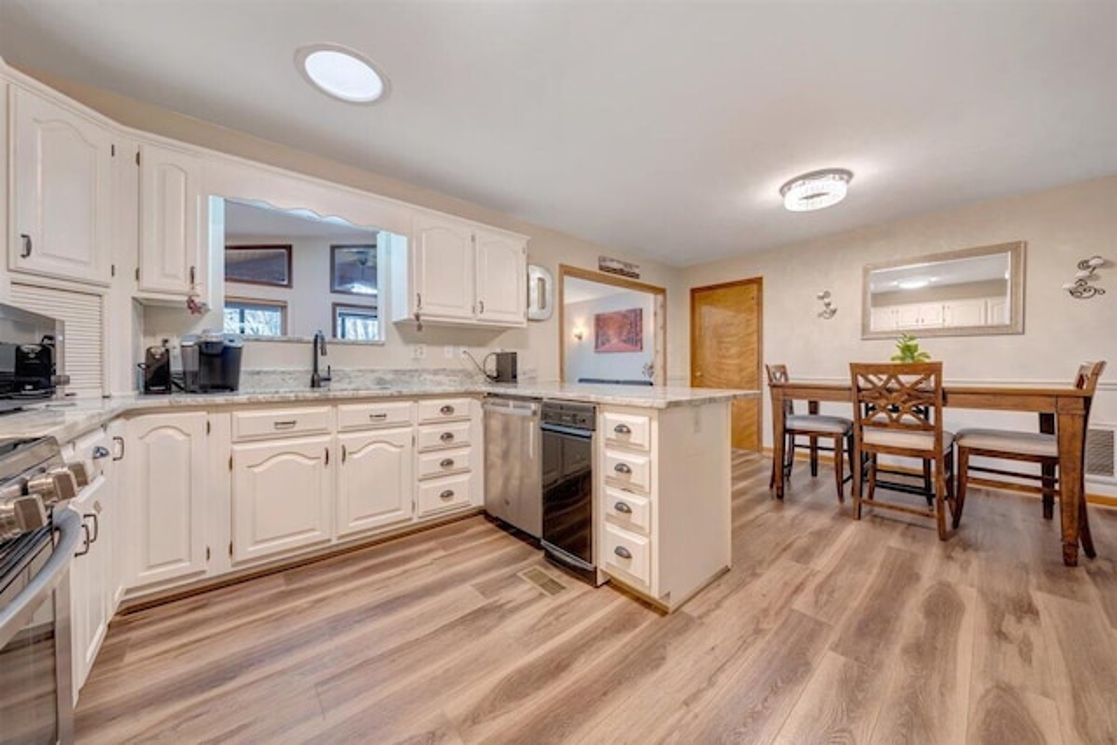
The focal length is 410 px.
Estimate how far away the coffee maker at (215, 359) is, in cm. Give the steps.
Endpoints: (180, 362), (241, 362)
True size ≈ 29.5 cm
Size in the image = 241 - 180 = 61 px
Depth = focal length × true size / size in the image = 410 × 29.5 / 61 = 198.3 cm
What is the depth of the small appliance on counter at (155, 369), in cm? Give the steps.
Endpoints: (155, 345), (157, 392)
True size ≈ 21.8 cm
Size in the image = √((157 - 155)² + (392 - 345)²) = 47 px
Depth = focal length × true size / size in the image = 410 × 21.8 / 47 = 190.2 cm
